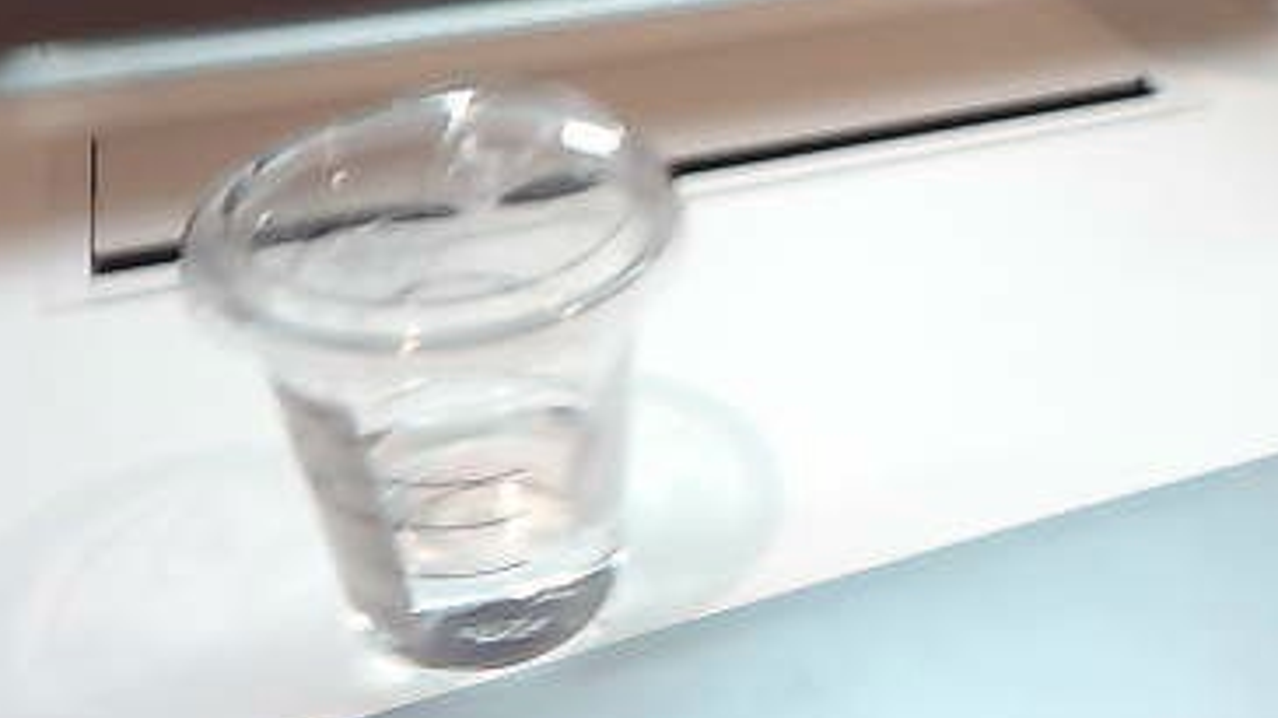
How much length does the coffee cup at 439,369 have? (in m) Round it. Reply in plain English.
Measured along its longest side, the coffee cup at 439,369 is about 0.12 metres.
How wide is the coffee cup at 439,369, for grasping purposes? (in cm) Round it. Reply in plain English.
A grasp on the coffee cup at 439,369 requires a jaw opening of about 8 centimetres.
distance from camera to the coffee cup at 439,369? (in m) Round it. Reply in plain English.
The coffee cup at 439,369 is at a depth of 0.29 metres.
